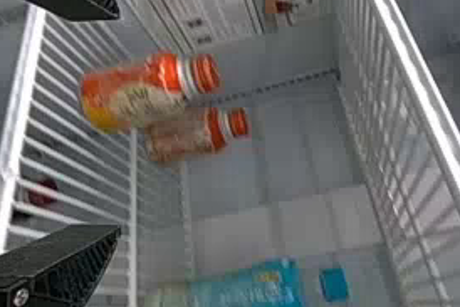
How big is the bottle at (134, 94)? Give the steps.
Physical size ≈ 13.1 cm
Opposite edges: (85, 109), (217, 70)
Size in pixels = sqrt((217 - 85)^2 + (109 - 70)^2) = 138 px
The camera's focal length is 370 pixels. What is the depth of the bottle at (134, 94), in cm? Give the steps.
Distance = focal length * physical size / size in pixels = 370 * 13.1 / 138 = 35.1 cm
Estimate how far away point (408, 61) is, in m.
0.223
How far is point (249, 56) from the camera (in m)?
0.542
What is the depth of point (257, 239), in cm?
53.2
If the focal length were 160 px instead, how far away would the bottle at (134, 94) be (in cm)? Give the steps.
Distance = focal length * physical size / size in pixels = 160 * 13.1 / 138 = 15.2 cm
